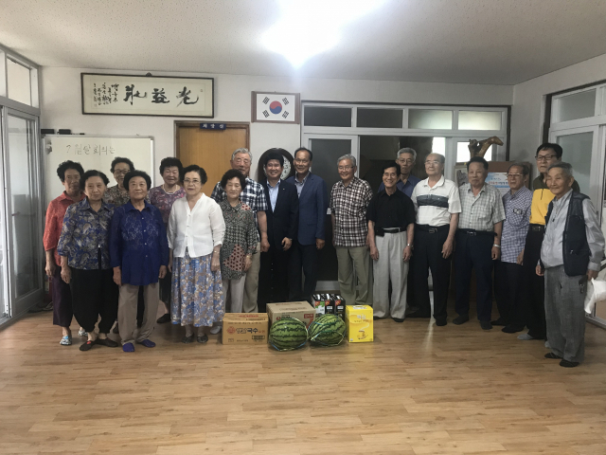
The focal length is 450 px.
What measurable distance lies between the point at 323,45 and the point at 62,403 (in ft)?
10.9

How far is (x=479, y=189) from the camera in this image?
13.3 ft

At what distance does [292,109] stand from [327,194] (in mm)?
1314

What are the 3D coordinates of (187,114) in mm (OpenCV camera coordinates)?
(-1293, -1261, 5004)

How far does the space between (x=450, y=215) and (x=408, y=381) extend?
1.74m

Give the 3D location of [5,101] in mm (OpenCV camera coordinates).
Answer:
(-2693, -1134, 4059)

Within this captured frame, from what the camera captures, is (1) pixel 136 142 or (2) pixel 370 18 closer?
(2) pixel 370 18

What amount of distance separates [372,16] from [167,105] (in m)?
2.66

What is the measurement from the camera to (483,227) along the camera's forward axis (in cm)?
399

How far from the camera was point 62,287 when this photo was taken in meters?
3.46

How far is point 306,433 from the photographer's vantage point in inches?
91.0

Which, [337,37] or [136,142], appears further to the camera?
[136,142]

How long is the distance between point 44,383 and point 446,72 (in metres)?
4.65

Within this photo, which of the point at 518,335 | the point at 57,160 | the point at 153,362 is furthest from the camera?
the point at 57,160

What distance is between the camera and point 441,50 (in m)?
4.12

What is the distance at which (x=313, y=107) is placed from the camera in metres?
5.30

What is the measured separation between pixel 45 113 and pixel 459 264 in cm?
455

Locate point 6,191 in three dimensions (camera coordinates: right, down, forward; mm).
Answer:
(-2705, -332, 4090)

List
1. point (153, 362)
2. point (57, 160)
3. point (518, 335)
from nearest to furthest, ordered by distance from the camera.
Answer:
point (153, 362) < point (518, 335) < point (57, 160)

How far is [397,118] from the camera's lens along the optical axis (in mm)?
5410

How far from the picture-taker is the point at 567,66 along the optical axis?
4.63 metres

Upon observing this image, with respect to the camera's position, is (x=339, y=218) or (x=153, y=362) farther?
(x=339, y=218)

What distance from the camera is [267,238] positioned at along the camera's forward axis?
4199 mm
